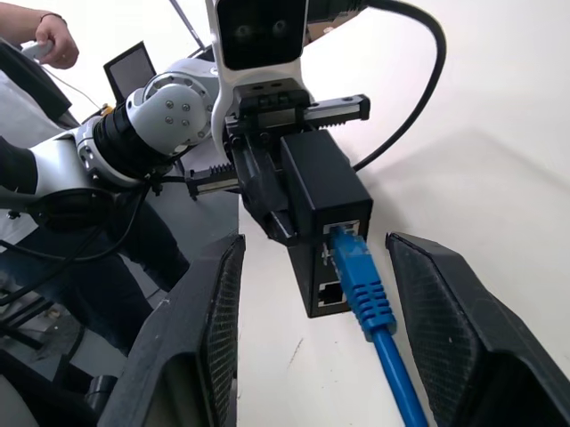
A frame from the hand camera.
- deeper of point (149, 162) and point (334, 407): point (149, 162)
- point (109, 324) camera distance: 31.4 in
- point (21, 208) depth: 11.0 in
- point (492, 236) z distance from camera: 7.9 in
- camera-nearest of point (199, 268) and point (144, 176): point (199, 268)
